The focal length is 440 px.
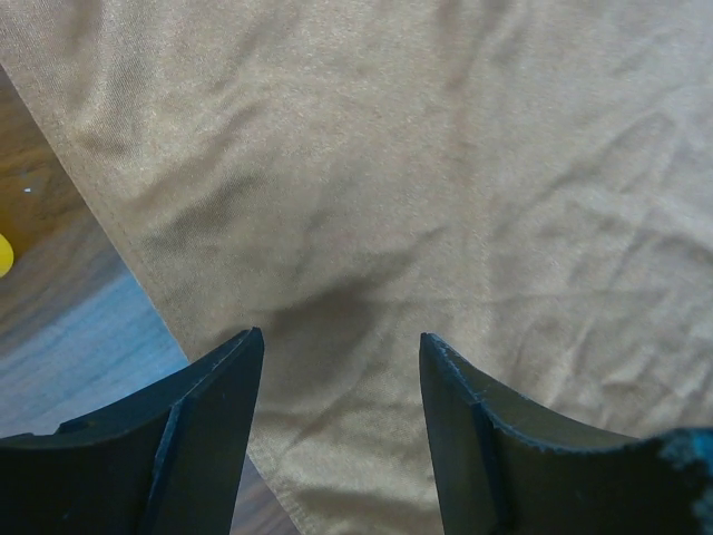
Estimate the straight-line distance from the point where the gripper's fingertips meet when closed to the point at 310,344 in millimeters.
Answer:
32

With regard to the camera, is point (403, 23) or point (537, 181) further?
point (537, 181)

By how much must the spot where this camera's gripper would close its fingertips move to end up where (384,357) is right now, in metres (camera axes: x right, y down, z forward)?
(0.017, 0.012, 0.035)

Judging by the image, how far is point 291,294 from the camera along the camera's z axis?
0.17 m

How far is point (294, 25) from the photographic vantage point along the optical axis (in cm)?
14.9

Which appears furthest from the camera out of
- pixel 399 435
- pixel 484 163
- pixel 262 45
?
pixel 399 435

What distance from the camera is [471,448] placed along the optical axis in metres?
0.08

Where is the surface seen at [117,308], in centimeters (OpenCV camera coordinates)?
(-9.1, 1.4, 15.9)

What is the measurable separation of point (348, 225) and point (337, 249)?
1.0 cm

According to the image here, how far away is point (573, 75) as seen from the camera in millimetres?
172

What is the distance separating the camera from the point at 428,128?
165 mm

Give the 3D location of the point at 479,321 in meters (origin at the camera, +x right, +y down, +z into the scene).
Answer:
(0.050, 0.022, 0.189)

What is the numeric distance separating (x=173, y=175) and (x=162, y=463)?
0.11 m

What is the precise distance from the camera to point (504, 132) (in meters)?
0.17

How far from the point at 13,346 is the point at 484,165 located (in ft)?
0.62

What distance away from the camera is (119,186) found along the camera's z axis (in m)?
0.15

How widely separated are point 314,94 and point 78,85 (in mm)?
77

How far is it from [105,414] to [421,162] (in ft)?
0.43

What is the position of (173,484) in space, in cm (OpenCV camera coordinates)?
(-3.5, 3.9, 7.8)

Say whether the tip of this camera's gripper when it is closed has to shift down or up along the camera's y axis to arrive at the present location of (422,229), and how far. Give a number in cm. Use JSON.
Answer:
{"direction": "up", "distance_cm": 4.1}

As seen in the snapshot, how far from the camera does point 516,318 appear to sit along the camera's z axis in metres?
0.19

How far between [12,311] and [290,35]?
0.452 feet

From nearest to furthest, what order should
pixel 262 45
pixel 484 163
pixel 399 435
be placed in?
1. pixel 262 45
2. pixel 484 163
3. pixel 399 435

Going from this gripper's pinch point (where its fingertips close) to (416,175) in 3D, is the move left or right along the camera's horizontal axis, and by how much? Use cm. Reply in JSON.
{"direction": "right", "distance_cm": 2.8}

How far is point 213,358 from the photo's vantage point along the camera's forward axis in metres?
0.12

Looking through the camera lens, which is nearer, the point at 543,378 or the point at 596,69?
the point at 596,69
